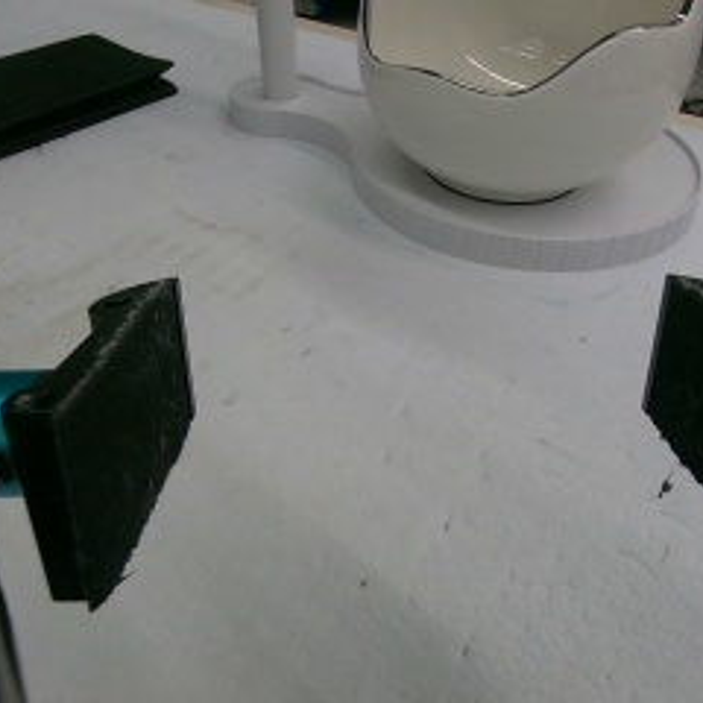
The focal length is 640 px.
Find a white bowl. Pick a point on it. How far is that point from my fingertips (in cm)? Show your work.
Where the fingertips would meet: at (418, 399), depth ≈ 11.2 cm
White bowl: at (563, 106), depth ≈ 21.6 cm
Forward = object depth − fingertip depth = 21.6 − 11.2 = 10.4 cm
Right of the fingertips ≈ 5.8 cm
Down from the fingertips ≈ -9.2 cm
Straight-line distance = √(forward² + right² + down²) = √(10.4² + 5.8² + (-9.2)²) = 15.0 cm
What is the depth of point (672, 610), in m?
0.152
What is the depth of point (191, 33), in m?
0.490
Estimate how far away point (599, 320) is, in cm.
23.5
